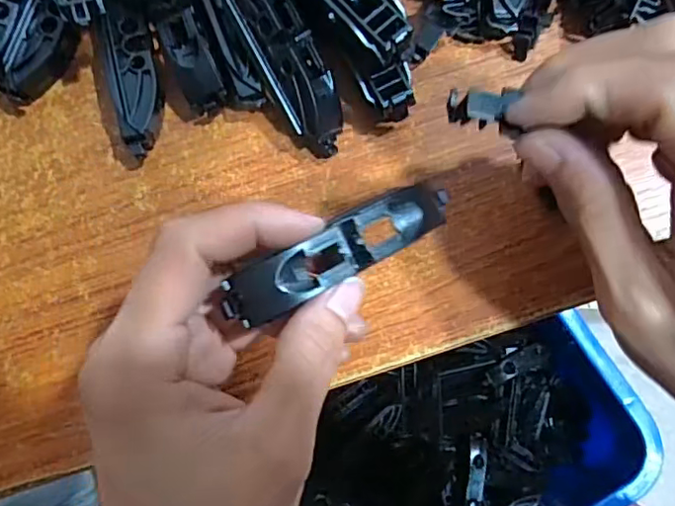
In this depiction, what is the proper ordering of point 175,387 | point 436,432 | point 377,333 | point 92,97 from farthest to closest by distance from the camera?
point 436,432
point 92,97
point 377,333
point 175,387

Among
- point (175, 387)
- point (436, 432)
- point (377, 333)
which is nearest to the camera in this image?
point (175, 387)

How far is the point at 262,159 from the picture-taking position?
0.236 m

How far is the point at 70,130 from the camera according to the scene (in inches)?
9.59

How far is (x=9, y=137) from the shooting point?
0.246m

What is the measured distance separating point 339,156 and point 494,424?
0.386m

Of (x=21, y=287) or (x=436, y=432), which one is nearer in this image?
(x=21, y=287)

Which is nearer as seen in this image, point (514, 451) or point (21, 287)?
point (21, 287)

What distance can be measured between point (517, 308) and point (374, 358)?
0.187 ft

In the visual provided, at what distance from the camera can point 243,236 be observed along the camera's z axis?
15.6cm

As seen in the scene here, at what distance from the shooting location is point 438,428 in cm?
52.3

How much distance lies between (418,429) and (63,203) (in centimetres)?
38.0

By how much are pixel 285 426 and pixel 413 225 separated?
71mm

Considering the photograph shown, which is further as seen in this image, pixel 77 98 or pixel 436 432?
pixel 436 432

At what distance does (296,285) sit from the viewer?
0.164m

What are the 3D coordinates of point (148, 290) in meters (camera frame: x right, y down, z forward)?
(-0.047, 0.009, 0.145)

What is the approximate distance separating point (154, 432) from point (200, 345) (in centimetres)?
3.5

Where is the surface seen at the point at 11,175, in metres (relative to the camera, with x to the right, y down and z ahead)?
(-0.135, -0.032, 0.243)

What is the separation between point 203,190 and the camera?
0.774ft

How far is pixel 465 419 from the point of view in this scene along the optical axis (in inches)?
20.84

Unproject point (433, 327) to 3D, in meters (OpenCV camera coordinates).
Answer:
(0.036, 0.028, 0.221)

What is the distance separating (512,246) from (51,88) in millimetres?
199

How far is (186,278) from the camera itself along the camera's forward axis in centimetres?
14.8
